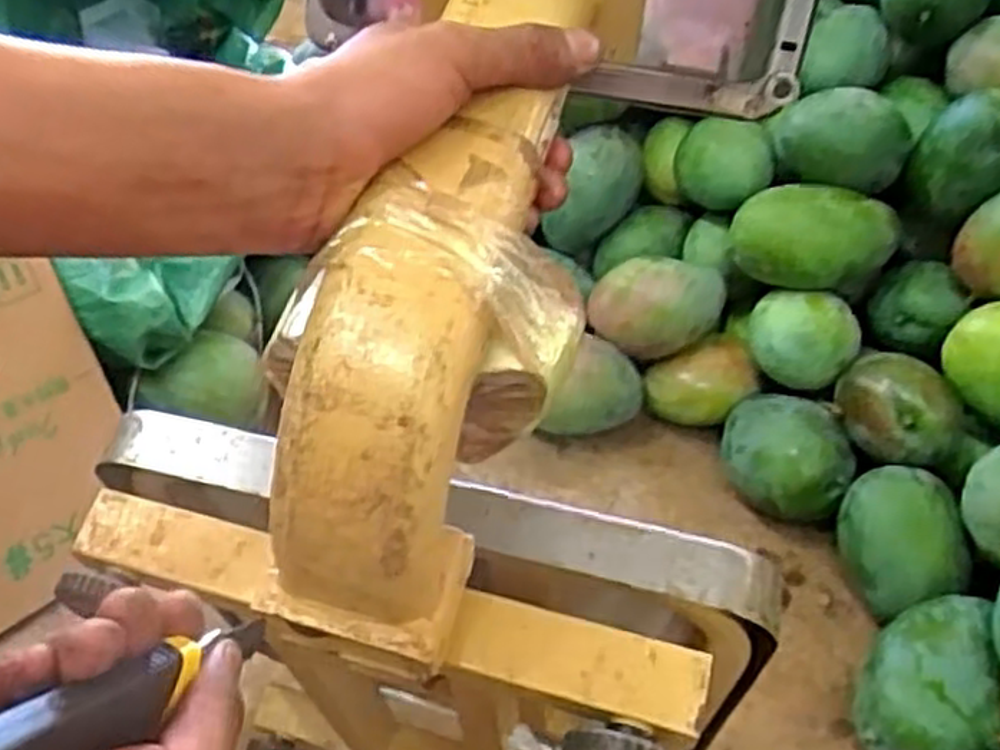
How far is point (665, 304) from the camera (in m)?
0.929
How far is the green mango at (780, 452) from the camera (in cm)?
86.0
